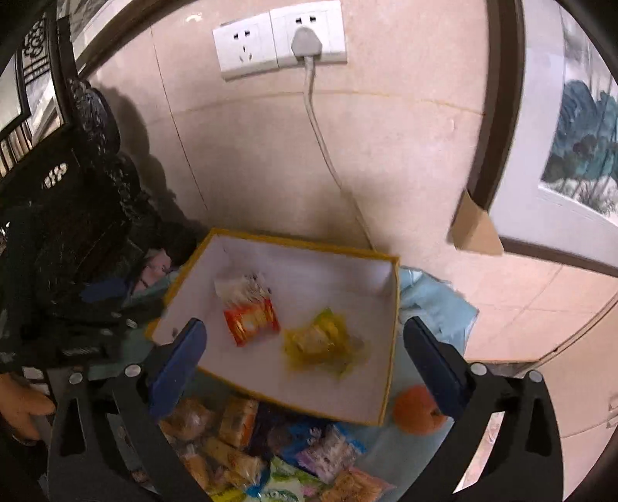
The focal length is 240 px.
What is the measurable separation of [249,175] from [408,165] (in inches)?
9.75

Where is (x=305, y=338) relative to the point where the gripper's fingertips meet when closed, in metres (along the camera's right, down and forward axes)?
(-0.002, 0.088, 0.202)

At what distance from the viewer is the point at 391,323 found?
271 millimetres

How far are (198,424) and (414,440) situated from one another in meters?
0.31

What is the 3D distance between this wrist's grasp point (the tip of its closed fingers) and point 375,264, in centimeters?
23.3

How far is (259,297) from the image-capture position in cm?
38.3

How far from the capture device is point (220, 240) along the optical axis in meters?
0.42

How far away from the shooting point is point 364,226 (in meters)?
0.39

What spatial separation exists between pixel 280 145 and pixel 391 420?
43.0 centimetres

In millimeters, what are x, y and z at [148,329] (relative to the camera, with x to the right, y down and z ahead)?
(-224, 109, 270)

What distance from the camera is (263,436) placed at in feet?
0.81

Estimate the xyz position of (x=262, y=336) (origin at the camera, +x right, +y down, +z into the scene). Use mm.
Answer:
(-72, 138, 369)

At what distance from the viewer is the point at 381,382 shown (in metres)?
0.23

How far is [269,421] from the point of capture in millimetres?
262

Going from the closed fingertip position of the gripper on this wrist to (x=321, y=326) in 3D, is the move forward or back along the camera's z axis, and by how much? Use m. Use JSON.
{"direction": "forward", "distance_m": 0.219}

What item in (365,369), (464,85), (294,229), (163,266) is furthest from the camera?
(163,266)

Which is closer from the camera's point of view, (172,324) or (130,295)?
(172,324)

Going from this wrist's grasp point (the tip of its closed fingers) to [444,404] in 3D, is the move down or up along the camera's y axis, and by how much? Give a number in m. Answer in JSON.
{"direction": "down", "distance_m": 0.020}

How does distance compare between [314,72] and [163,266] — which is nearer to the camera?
[314,72]

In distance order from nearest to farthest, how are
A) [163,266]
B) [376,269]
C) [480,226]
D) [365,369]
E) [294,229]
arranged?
[480,226], [365,369], [376,269], [294,229], [163,266]

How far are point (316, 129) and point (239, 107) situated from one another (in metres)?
0.12

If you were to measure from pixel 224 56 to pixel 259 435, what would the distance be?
512 millimetres

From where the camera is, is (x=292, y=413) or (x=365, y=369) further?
(x=365, y=369)

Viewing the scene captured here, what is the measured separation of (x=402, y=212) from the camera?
0.34 meters

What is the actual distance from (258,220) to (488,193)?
0.39 meters

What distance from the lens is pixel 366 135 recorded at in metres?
0.27

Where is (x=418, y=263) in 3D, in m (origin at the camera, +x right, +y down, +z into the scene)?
(0.209, 0.020, 0.408)
